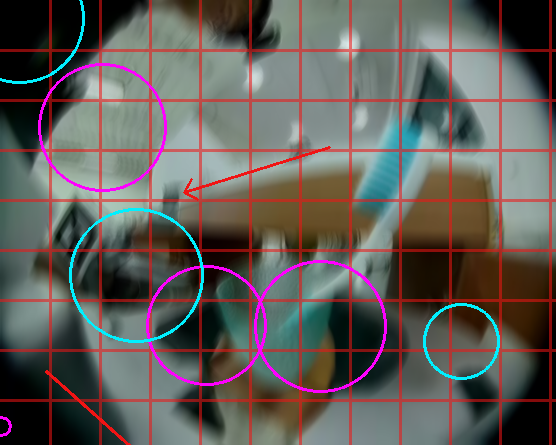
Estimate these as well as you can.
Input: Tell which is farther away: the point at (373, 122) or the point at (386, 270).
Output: the point at (373, 122)
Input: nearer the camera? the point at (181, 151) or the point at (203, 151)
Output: the point at (181, 151)
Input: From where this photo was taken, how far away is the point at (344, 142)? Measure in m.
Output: 5.29 metres
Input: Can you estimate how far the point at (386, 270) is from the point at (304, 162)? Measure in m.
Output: 1.57 metres
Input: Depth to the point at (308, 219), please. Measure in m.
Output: 0.14 metres
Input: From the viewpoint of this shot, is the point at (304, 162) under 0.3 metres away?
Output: yes
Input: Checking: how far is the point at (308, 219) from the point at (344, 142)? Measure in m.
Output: 7.35 metres
